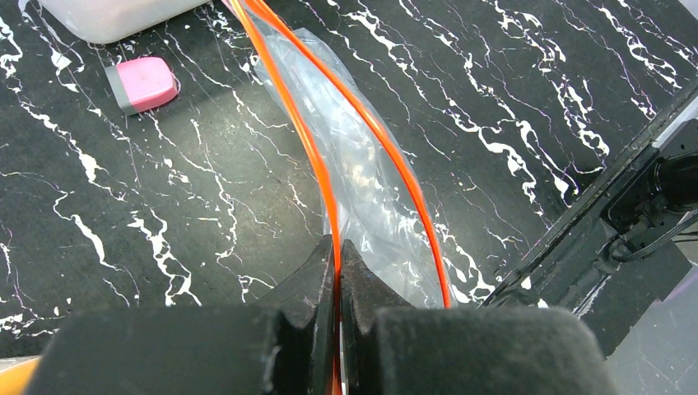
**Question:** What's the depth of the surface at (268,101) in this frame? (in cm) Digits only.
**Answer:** 36.3

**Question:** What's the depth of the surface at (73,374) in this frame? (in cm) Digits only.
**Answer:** 3.0

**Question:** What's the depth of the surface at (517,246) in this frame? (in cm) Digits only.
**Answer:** 37.8

